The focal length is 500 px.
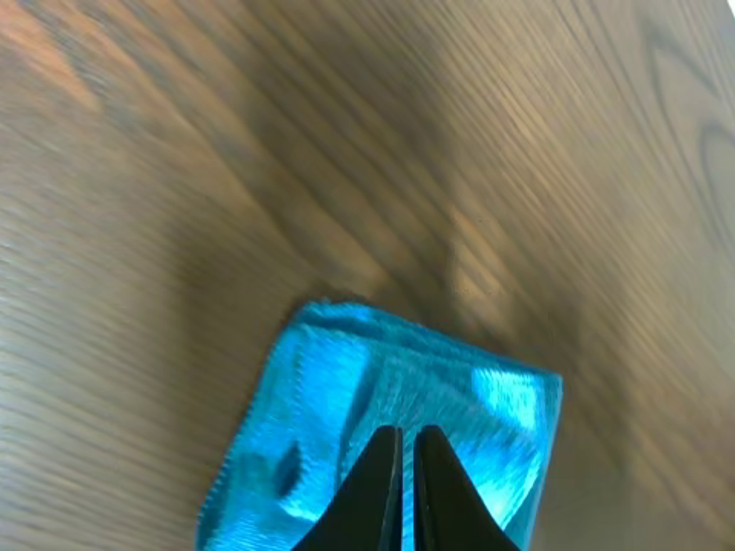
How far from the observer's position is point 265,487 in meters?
0.188

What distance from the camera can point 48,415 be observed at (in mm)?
161

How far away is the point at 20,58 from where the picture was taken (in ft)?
0.498

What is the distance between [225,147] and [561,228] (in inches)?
7.33

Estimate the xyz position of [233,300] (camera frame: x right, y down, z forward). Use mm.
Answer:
(-49, 9, 186)

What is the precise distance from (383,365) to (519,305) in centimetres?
9.6

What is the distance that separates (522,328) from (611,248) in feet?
0.296

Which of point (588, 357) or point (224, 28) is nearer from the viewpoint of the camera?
point (224, 28)

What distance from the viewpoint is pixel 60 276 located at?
6.30 inches

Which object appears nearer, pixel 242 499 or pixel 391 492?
pixel 391 492

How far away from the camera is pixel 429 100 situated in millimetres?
224

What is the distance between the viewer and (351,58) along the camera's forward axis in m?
0.204

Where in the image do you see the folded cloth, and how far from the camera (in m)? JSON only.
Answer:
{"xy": [340, 392], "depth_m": 0.199}

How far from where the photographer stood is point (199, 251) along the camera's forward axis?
180 millimetres

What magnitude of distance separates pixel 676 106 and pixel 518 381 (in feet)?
0.796

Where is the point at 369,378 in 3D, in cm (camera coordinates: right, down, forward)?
(0.1, 4.2, 20.3)

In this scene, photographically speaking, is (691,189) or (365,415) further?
(691,189)

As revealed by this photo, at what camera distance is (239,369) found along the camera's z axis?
0.621 feet
